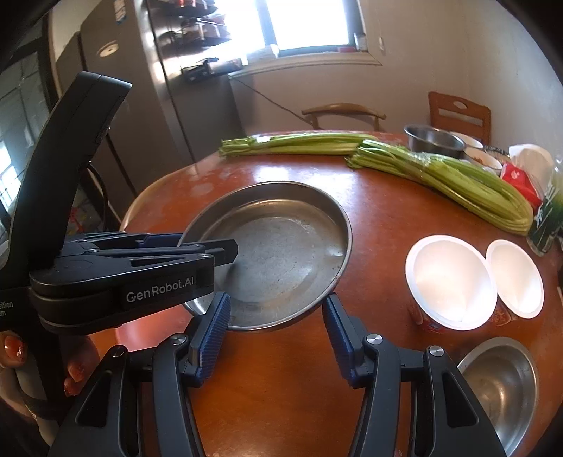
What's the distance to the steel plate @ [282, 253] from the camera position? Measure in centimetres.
Roughly 16.2 centimetres.
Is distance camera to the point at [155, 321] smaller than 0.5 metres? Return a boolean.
True
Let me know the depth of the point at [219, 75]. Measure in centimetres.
The point at [219, 75] sits about 79.1 centimetres away.
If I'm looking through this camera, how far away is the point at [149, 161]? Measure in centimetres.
Estimated at 86.1 centimetres.
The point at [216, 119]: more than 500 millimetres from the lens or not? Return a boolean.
True
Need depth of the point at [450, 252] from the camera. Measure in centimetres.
Roughly 17.3 centimetres.
